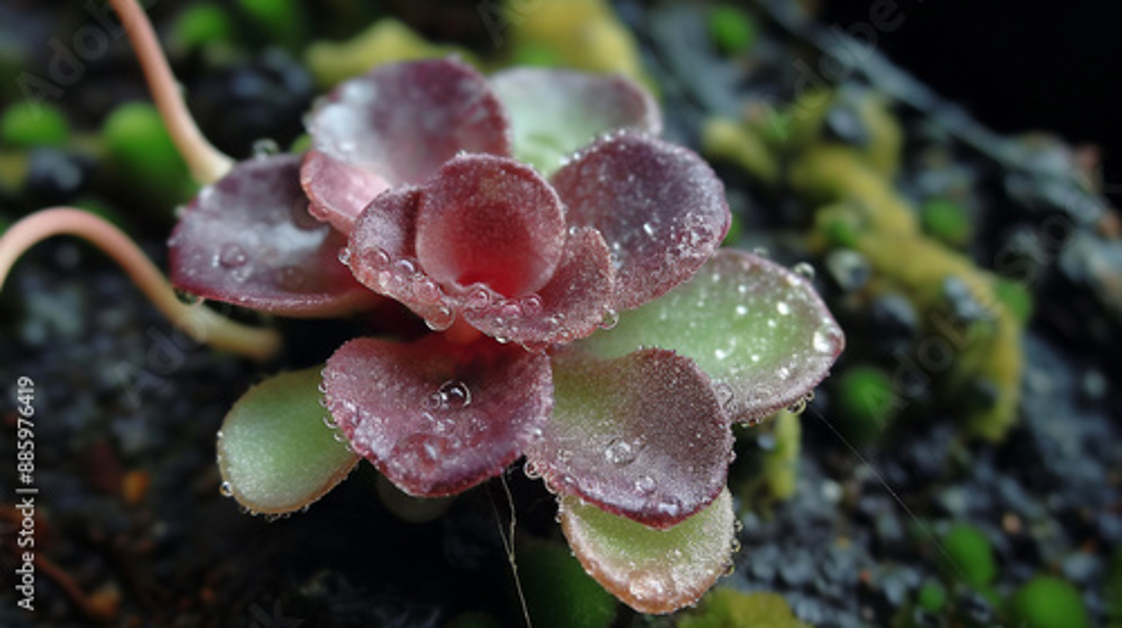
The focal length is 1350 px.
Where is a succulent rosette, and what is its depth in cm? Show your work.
Pixel: (508, 308)
Edge pixels: (212, 187), (764, 416)
Size in the image = sqrt((764 - 212)**2 + (416 - 187)**2) = 598 px
Actual size ~ 4.1 cm
Distance from the camera = focal length * actual size / size in the image = 1350 * 4.1 / 598 = 9.3 cm
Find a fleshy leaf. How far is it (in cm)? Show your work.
Pixel: (739, 333)
Edge pixels: (582, 342), (842, 346)
Size in the image = sqrt((842 - 582)**2 + (346 - 342)**2) = 260 px
Actual size ~ 1.9 cm
Distance from the camera = focal length * actual size / size in the image = 1350 * 1.9 / 260 = 9.9 cm
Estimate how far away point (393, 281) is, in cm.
8.6
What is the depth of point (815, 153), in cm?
13.4
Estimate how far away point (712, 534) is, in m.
0.09
